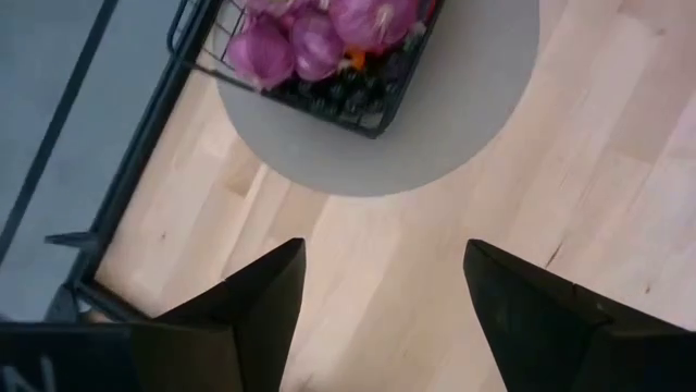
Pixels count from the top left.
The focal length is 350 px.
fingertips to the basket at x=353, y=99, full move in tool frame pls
0.8 centimetres left; 2.8 centimetres up; 28.0 centimetres forward

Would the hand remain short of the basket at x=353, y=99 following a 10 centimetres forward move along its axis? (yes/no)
yes

